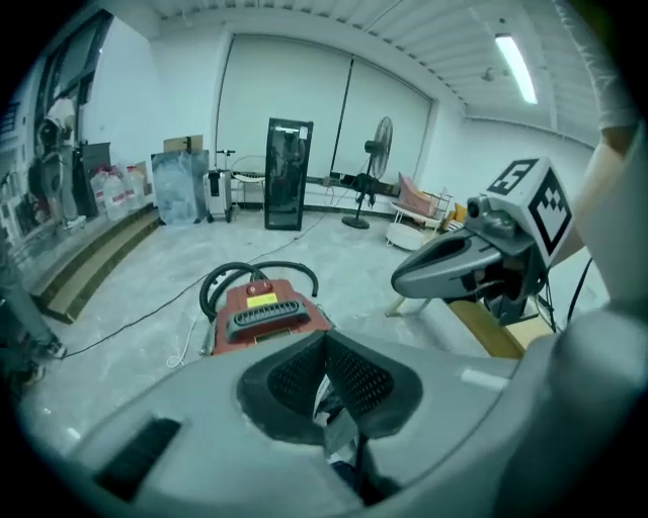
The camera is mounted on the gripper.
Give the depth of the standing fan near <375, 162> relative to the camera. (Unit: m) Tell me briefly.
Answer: About 1.81 metres from the camera.
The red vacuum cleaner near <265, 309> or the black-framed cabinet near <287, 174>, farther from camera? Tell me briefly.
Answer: The black-framed cabinet is further away.
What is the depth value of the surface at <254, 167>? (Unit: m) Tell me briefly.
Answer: The depth is 1.95 metres.
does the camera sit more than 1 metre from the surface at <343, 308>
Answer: No.
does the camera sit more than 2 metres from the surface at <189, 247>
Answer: No.
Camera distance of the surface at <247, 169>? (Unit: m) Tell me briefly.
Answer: 1.93 metres or so.
